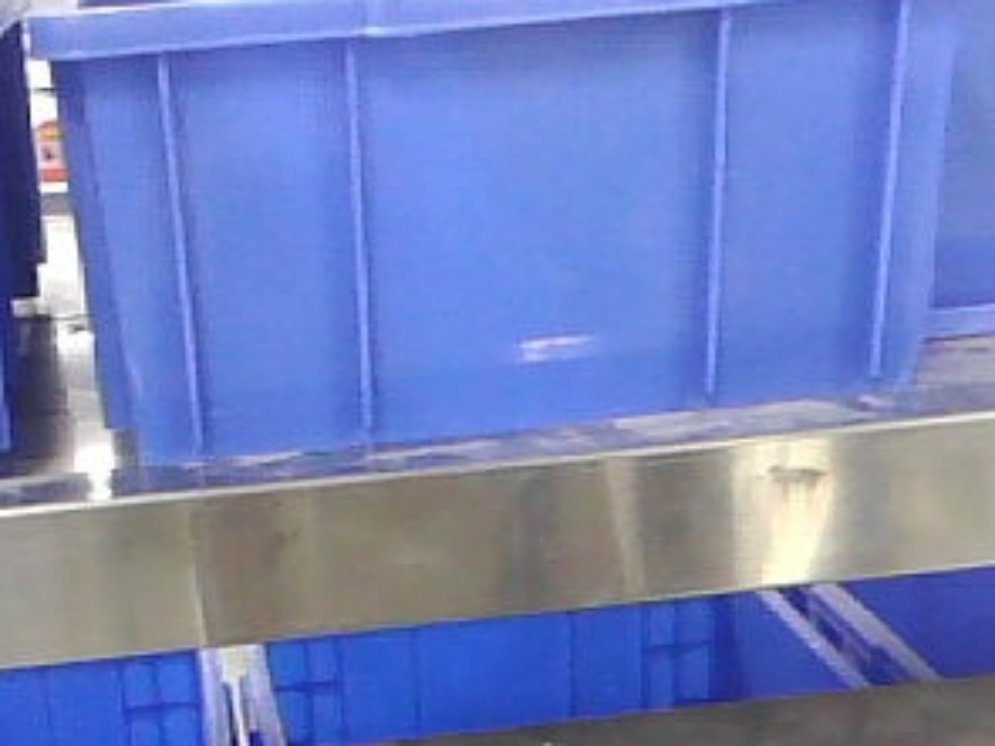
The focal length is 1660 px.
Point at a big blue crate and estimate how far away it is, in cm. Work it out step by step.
Position in the image: (382, 207)
Opposite edges: (77, 223), (941, 149)
Size in the image = sqrt((941 - 77)^2 + (223 - 149)^2) = 867 px
Real size ≈ 32.1 cm
Distance from the camera = focal length * real size / size in the image = 1660 * 32.1 / 867 = 61.5 cm
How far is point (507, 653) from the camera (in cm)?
112.1
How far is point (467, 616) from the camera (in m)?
0.60
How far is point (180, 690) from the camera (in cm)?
114.0
